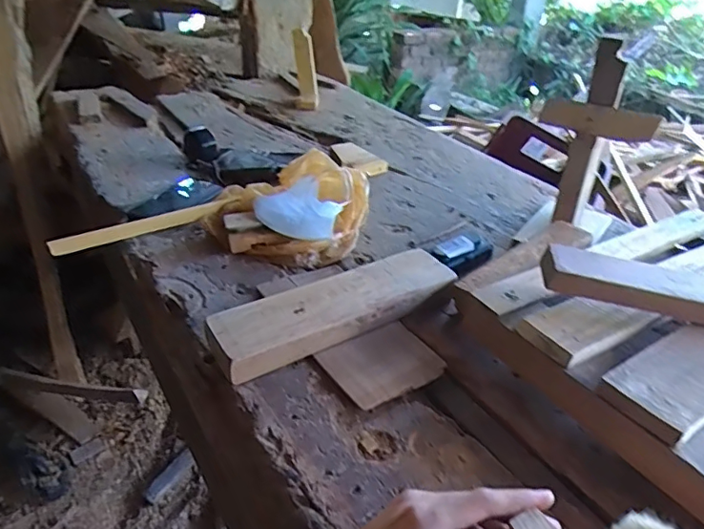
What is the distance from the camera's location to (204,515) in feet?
3.620

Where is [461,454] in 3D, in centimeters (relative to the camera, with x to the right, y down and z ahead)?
(9.7, 16.9, 47.2)

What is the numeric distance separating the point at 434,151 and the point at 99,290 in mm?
928

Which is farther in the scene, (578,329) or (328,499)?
(578,329)

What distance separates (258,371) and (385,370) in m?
0.128

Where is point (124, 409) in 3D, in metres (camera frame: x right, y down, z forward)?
(-0.557, 0.354, 1.299)

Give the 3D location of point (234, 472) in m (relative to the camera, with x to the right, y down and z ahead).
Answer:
(-0.108, 0.190, 0.485)

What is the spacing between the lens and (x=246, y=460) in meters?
0.480

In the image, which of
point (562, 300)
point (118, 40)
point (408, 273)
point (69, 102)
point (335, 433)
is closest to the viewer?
point (335, 433)

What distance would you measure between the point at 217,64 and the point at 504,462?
5.596 ft

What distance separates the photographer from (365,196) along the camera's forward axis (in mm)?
792

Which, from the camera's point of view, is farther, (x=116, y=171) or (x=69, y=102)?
(x=69, y=102)

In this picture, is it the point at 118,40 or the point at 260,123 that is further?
the point at 118,40

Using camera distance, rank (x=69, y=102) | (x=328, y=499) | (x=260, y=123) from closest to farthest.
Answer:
(x=328, y=499) < (x=260, y=123) < (x=69, y=102)

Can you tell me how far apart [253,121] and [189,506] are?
85.1cm

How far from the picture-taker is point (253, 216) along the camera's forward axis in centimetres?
73.4

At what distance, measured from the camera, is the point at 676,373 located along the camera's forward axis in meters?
0.449

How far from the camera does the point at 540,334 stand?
48.6 cm

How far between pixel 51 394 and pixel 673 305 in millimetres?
1320

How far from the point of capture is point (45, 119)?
1.366m

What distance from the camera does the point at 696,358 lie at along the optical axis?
0.470m

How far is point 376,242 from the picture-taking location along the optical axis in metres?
0.752

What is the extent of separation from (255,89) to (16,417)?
99.8 cm
